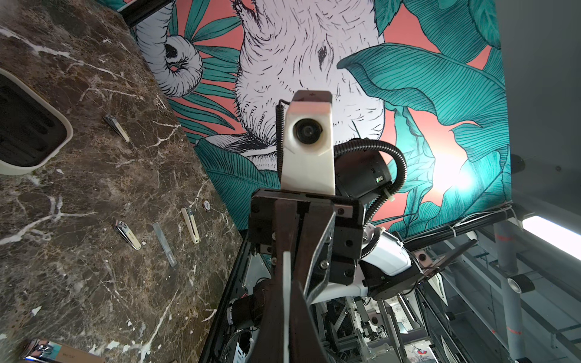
the cream case near x=47, y=157/the surface at x=277, y=237 farther from lens: cream case near x=47, y=157
more remote of the surface at x=138, y=350 and the surface at x=155, y=175: surface at x=155, y=175
depth reading for the surface at x=165, y=318 (millimetres): 358
